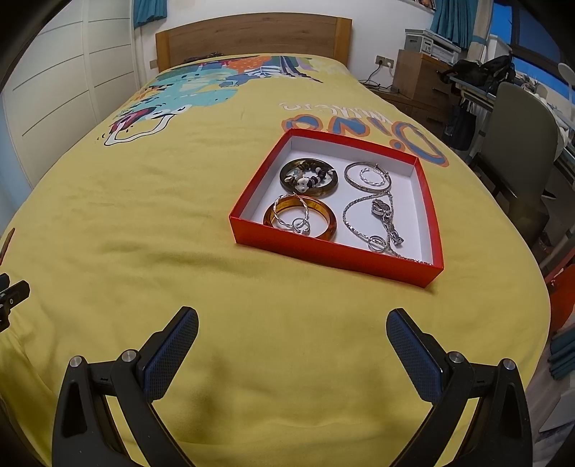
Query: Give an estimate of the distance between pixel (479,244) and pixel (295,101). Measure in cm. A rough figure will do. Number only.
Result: 55
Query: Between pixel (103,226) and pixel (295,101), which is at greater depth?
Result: pixel (295,101)
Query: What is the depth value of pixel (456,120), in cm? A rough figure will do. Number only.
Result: 108
